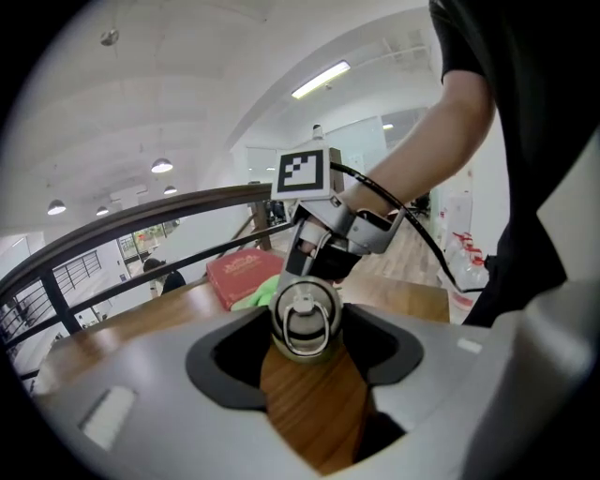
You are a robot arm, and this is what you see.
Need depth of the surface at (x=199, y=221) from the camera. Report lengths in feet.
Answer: 5.4 feet.
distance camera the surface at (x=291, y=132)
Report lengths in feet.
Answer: 10.6 feet.
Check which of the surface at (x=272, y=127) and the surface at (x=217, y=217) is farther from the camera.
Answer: The surface at (x=272, y=127).
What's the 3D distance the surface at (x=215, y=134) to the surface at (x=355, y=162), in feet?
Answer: 9.7 feet.
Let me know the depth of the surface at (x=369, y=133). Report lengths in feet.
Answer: 7.2 feet.
